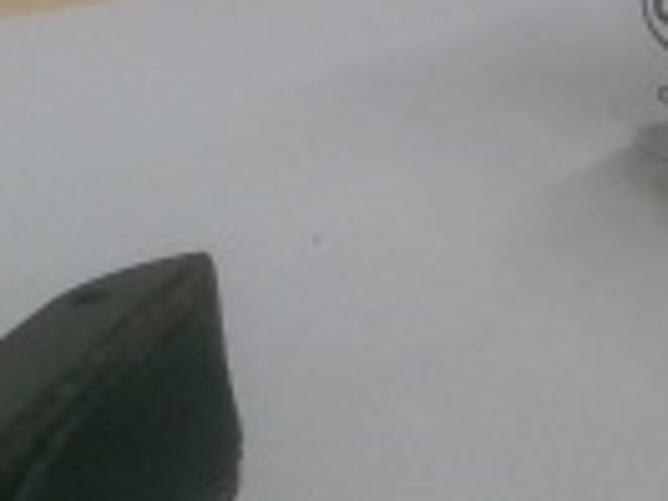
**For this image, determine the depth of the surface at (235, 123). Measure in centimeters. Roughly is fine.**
Somewhere near 35 centimeters.

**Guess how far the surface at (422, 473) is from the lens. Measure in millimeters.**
Estimated at 215 millimeters.

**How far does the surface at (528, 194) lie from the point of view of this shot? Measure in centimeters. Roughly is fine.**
31 centimeters from the camera.

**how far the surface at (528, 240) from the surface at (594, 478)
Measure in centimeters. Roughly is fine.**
~9 centimeters

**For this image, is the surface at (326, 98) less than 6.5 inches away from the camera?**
No.

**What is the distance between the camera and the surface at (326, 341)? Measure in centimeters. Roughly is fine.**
Around 25 centimeters.

